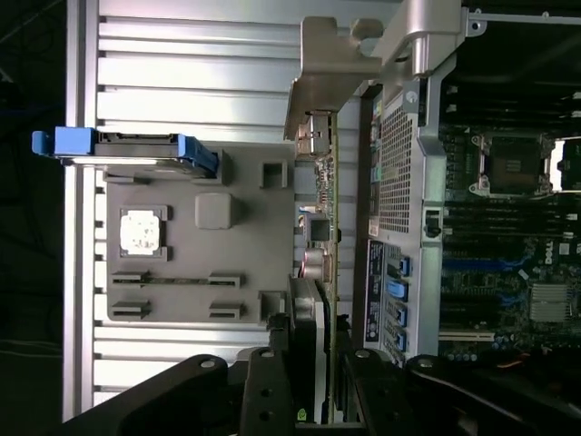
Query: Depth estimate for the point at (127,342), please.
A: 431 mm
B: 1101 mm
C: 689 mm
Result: A
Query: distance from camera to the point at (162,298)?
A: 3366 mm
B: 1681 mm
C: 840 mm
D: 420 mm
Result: D
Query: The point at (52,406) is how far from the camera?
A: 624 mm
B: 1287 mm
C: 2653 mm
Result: B
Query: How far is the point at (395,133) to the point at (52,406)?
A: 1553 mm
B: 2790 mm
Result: A
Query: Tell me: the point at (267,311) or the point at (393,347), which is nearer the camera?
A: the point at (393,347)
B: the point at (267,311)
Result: A
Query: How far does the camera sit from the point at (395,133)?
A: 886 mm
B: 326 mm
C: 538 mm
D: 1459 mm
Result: B
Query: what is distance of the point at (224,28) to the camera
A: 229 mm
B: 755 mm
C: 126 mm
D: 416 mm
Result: D
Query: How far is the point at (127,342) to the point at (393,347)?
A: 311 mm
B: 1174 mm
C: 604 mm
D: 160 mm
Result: A
